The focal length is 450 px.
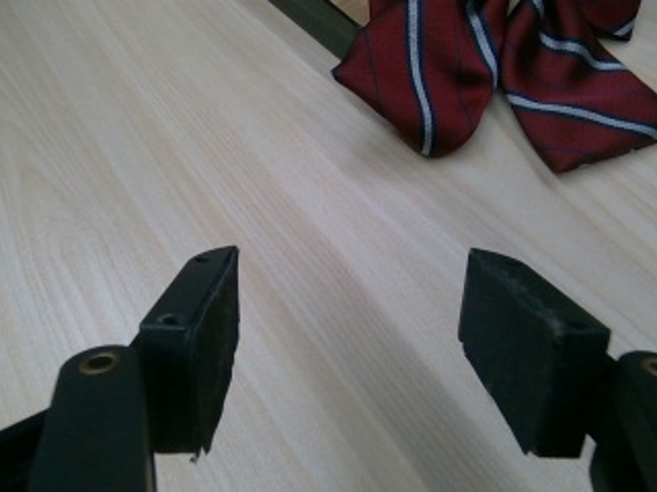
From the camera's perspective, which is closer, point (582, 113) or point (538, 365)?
point (538, 365)

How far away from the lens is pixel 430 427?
0.514 feet

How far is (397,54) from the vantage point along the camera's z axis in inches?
7.20

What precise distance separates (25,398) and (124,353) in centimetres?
14.5

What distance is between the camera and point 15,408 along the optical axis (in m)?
0.170

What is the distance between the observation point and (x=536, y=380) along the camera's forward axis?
75 millimetres

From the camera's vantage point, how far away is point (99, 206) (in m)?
0.205

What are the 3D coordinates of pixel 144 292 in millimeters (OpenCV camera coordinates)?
(-78, 20, 186)

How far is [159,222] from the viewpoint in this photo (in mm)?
198

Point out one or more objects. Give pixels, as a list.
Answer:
- striped bow tie [512, 70]

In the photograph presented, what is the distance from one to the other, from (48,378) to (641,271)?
23.5 centimetres

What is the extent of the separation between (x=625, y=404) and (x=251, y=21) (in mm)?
246

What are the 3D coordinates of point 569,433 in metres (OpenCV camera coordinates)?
(0.039, 0.031, 0.074)

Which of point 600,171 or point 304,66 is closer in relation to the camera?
point 600,171

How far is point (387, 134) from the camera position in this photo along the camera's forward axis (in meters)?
0.206

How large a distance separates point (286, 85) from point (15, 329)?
16.7cm

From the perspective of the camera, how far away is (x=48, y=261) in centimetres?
19.5

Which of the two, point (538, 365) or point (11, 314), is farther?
point (11, 314)
